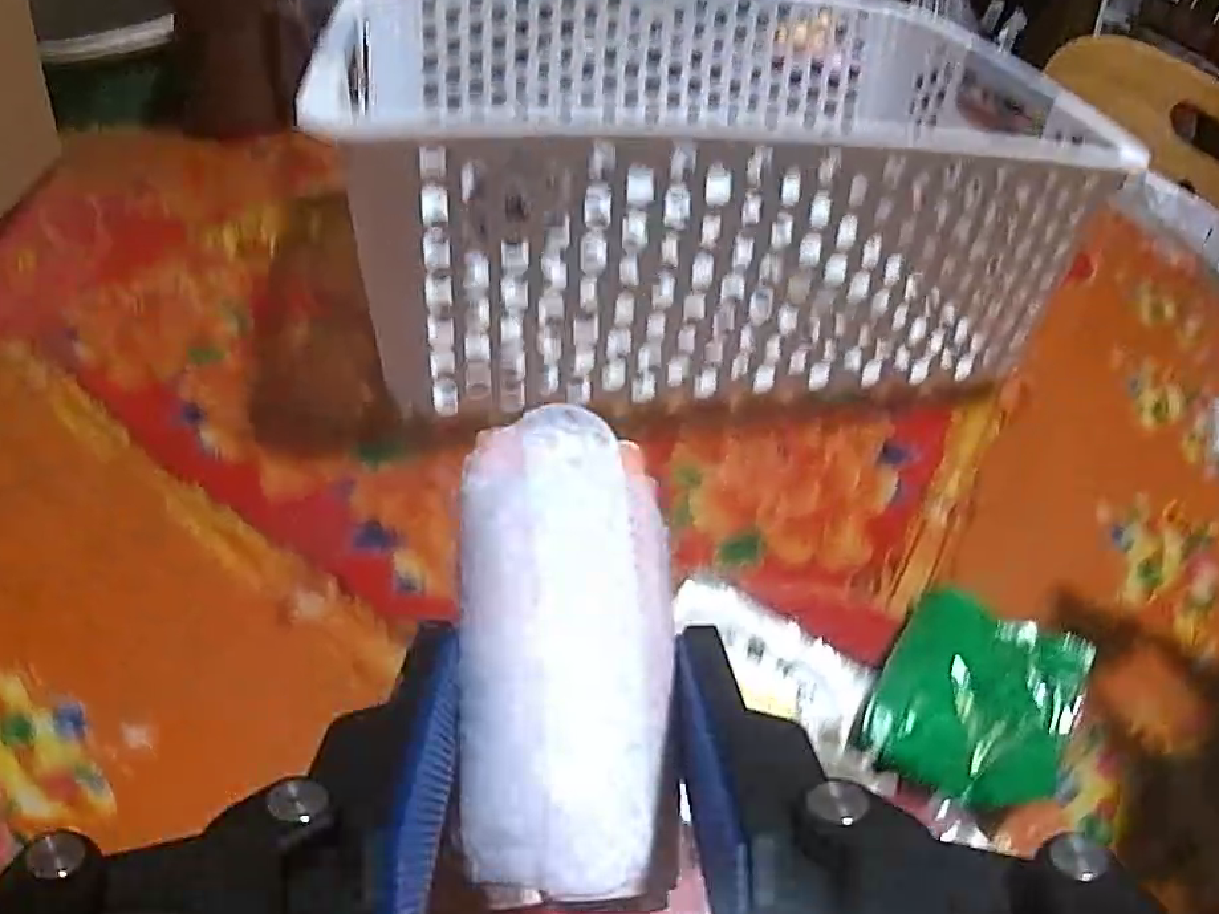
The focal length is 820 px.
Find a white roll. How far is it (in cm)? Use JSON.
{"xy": [565, 644], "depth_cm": 11.2}
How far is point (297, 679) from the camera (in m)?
0.219
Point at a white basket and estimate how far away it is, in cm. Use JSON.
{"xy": [706, 219], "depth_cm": 23.6}
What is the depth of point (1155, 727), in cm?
20.8
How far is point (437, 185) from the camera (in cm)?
21.4
